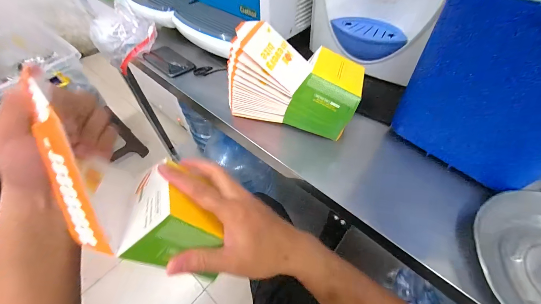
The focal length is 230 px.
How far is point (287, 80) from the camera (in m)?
0.353
